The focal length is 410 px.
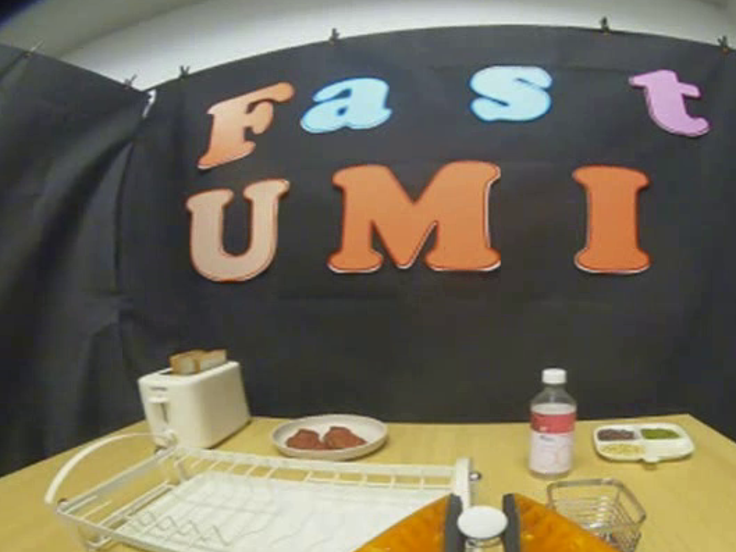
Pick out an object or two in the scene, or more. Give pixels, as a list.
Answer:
- white spoon [480, 527]

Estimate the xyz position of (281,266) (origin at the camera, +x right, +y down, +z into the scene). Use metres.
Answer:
(-0.185, -0.025, 0.856)

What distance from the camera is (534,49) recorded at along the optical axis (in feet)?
2.521

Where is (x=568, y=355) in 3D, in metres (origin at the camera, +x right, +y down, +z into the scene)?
(0.386, 0.144, 0.697)

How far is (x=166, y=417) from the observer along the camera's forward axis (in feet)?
2.059

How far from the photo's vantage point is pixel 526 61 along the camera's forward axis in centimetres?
77.0

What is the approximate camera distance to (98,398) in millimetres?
860

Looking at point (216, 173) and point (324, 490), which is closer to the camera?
point (324, 490)

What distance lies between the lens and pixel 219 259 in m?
0.900

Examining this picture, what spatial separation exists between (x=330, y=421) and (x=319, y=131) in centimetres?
62.6

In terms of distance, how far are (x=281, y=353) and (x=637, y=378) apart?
0.751 metres

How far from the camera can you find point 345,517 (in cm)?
40.3

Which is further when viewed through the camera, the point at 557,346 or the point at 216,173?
the point at 216,173

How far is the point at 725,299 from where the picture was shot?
0.617 meters

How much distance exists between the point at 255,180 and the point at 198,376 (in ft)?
1.517

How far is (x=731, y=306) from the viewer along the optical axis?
2.006 ft

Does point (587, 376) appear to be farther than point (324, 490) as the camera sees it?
Yes

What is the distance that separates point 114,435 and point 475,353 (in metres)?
0.806
